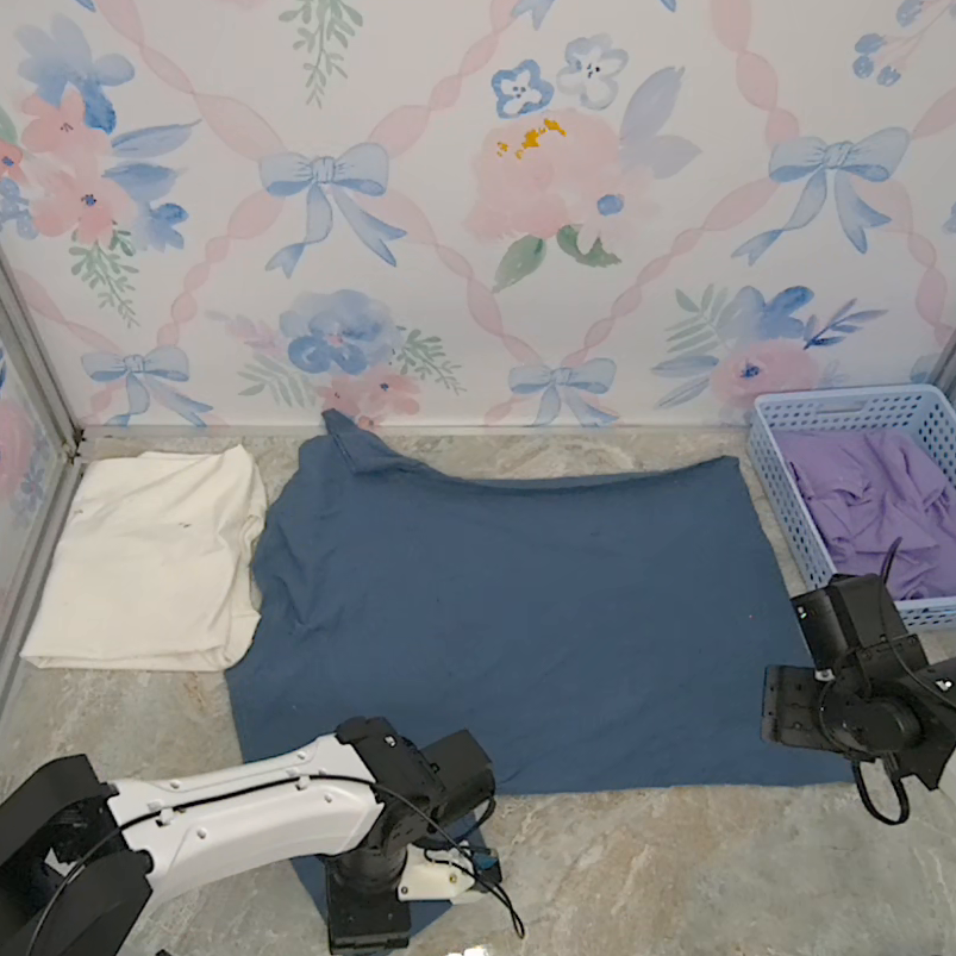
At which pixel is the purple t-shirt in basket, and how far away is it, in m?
(869, 495), 1.131 m
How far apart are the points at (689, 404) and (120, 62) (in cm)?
80.9
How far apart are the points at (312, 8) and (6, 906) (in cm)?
80.7
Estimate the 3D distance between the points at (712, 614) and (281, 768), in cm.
64.9
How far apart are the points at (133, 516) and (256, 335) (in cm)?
27.8
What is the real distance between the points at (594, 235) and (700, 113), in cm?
16.9
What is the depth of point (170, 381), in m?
1.208
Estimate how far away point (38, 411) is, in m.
1.194
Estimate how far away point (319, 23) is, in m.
0.862
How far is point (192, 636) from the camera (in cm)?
100.3
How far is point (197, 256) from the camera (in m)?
1.055
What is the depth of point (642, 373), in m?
1.203
